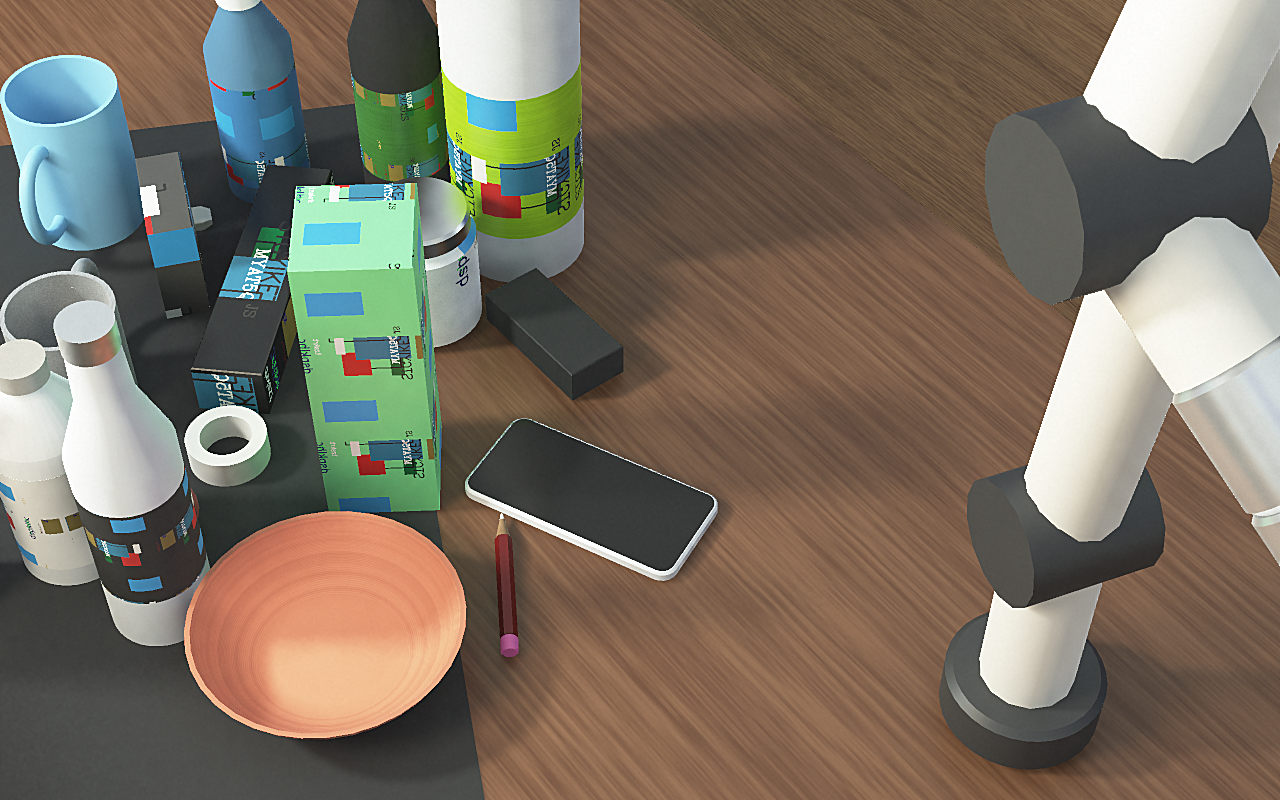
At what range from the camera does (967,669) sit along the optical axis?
3.527 ft

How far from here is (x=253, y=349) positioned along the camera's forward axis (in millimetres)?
1234

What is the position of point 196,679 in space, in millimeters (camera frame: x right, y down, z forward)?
(-239, 151, 1065)

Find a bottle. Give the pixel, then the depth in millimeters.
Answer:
[39, 467], 1078 millimeters

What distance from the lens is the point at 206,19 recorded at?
1.528 metres

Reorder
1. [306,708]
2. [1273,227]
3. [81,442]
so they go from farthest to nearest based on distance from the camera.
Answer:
[1273,227]
[306,708]
[81,442]

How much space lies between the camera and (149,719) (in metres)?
1.091

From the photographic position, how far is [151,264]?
4.394ft

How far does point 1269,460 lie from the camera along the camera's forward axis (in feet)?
2.173

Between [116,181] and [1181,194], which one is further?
[116,181]

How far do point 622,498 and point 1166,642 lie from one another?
328mm

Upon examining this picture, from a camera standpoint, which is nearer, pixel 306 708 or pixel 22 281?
pixel 306 708

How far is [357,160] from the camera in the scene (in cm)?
141.4

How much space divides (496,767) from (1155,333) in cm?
52.3

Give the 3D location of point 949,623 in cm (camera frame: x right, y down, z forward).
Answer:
(17.9, 12.9, 113.9)

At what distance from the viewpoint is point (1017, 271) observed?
2.297 feet

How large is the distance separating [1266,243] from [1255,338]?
196.0 cm

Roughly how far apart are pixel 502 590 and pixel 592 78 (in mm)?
490
